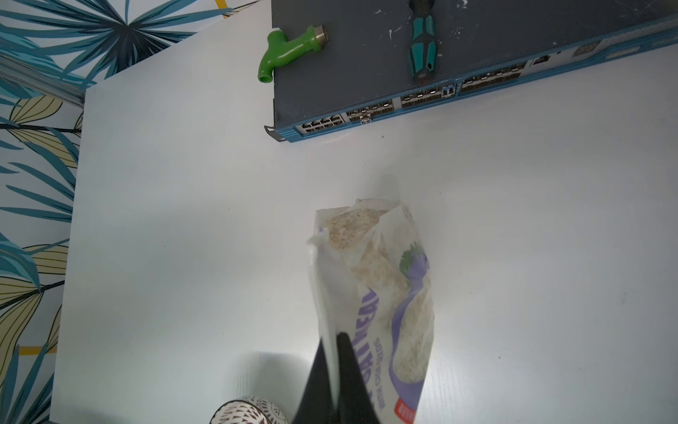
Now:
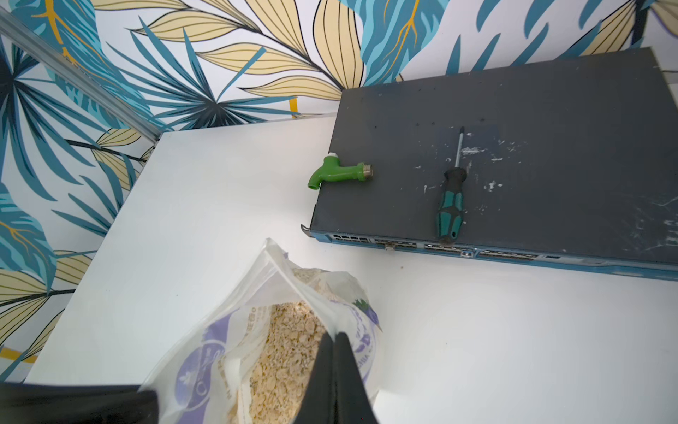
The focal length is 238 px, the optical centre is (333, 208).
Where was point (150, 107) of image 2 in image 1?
[53, 58]
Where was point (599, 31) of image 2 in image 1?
out of view
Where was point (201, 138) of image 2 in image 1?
[129, 79]
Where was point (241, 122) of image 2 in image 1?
[166, 45]
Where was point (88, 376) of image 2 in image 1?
[109, 343]
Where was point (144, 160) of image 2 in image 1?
[79, 130]
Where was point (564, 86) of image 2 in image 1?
out of view
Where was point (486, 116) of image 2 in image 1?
out of view
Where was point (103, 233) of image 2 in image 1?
[67, 219]
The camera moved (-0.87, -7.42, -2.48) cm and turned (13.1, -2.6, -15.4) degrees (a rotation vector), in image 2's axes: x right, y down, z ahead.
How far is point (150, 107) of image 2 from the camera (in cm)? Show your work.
Match in image 1: (53, 58)
Lens distortion: small, but non-square pixels can throw off triangulation
Depth by eye ≈ 66.2 cm
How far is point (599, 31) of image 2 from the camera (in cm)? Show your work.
Match in image 1: out of view, so can't triangulate
Depth by eye ≈ 33.6 cm
